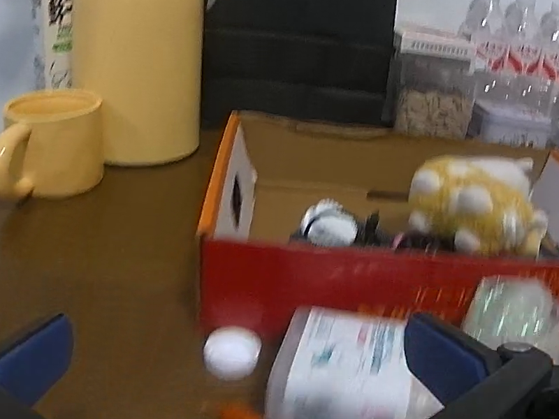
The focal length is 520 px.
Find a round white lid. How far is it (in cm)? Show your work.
Location: (232, 350)
Edges: (203, 347), (258, 360)
Size in the image = sqrt((258 - 203)^2 + (360 - 347)^2) = 57 px
Real size: about 3.0 cm
Distance = focal length * real size / size in the image = 520 * 3.0 / 57 = 27.4 cm
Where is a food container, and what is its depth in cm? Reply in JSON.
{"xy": [434, 85], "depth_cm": 61.6}
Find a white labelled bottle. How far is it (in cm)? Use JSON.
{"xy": [347, 381], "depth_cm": 21.7}
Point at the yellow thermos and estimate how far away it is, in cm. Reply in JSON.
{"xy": [140, 22], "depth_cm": 47.5}
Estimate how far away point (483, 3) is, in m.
0.67
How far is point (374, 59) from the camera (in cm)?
61.5
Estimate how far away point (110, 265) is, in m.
0.36
